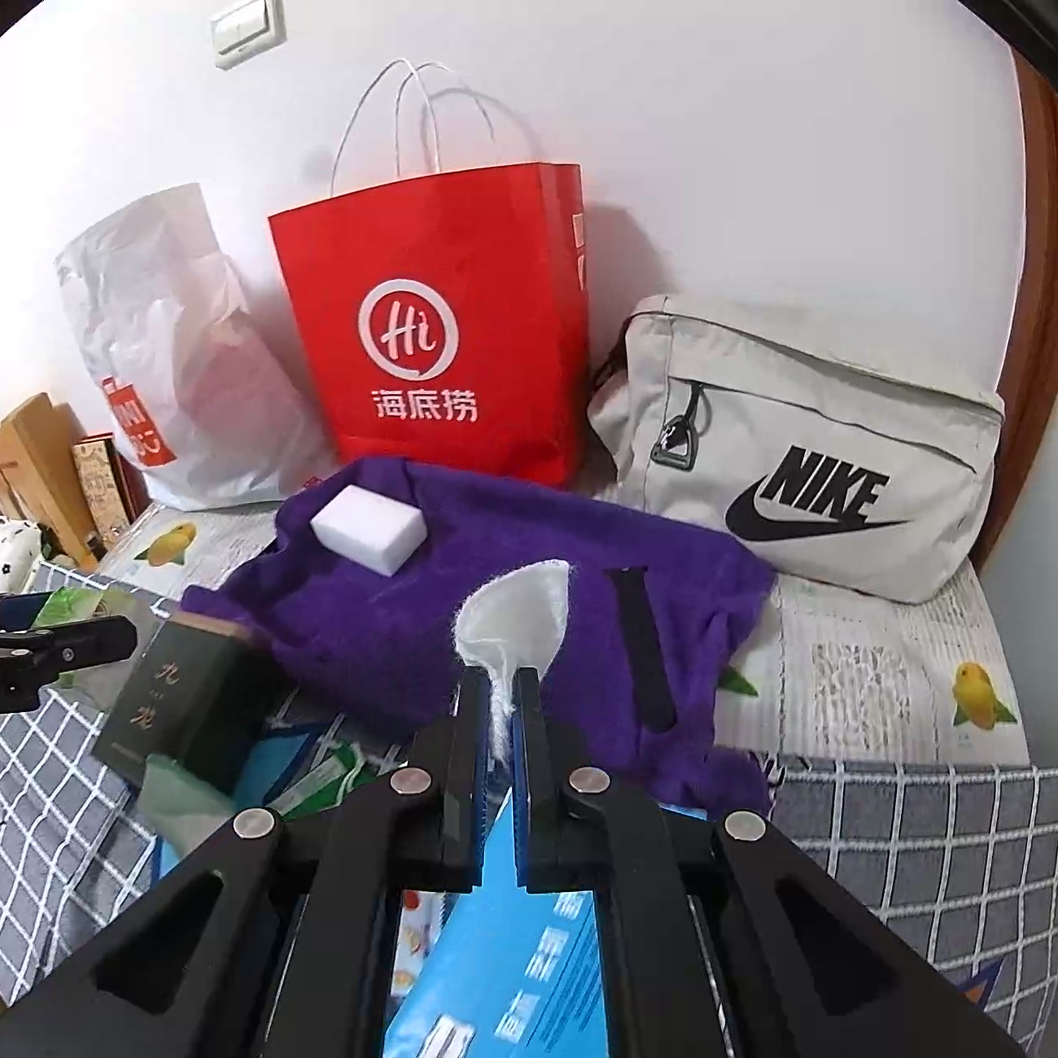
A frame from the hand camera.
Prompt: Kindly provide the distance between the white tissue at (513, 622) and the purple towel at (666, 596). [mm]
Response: around 217 millimeters

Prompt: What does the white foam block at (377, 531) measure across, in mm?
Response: around 57 millimeters

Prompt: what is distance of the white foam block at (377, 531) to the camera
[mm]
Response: around 368 millimeters

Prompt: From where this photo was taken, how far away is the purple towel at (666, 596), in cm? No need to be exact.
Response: around 33 centimeters

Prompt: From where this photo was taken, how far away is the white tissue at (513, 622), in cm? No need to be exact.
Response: around 15 centimeters

